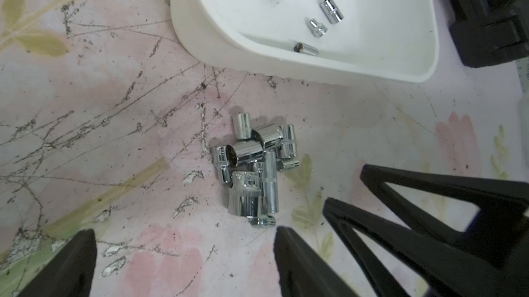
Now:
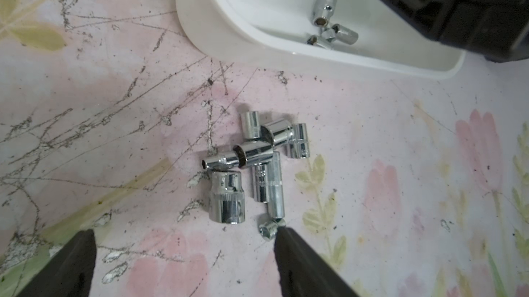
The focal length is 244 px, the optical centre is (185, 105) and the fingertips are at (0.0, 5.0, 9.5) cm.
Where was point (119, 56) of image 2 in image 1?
[117, 62]
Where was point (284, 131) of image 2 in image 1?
[273, 132]
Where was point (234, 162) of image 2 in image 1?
[226, 161]
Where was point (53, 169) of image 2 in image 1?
[55, 168]
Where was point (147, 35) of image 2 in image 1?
[144, 42]
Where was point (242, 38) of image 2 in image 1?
[231, 45]
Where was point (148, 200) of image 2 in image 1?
[145, 198]
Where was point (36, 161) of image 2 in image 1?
[39, 160]
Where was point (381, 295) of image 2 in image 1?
[367, 288]
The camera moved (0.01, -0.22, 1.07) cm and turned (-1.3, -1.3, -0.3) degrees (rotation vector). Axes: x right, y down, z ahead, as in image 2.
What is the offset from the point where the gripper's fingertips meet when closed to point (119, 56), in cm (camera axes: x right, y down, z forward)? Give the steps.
In image 1: (117, 62)
Lens distortion: small
With the camera's turn undone = (117, 62) rotated by (1.3, 1.3, 0.3) degrees = (123, 56)
Disparity in x = 123 - 119 = 4 px, too small to triangulate
Depth: about 16.0 cm
Right of the camera: about -4.4 cm
Down from the camera: about -3.0 cm
From the fingertips = (right, down, depth) - fingertips = (-4.4, -3.0, 16.0) - (0.0, 5.0, 9.5) = (-4.4, -8.0, 6.5) cm
Would the fingertips close on that exact spot? no
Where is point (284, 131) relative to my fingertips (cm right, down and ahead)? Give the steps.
In image 1: (273, 132)
Lens distortion: small
With the camera's turn undone = (273, 132) rotated by (1.3, 1.3, 0.3) degrees = (279, 127)
Disparity in x = 279 - 284 = -5 px, too small to triangulate
Depth: about 18.2 cm
Right of the camera: about 7.3 cm
Down from the camera: about 1.8 cm
From the fingertips = (right, down, depth) - fingertips = (7.3, 1.8, 18.2) - (0.0, 5.0, 9.5) = (7.3, -3.2, 8.7) cm
Would the fingertips close on that exact spot? no
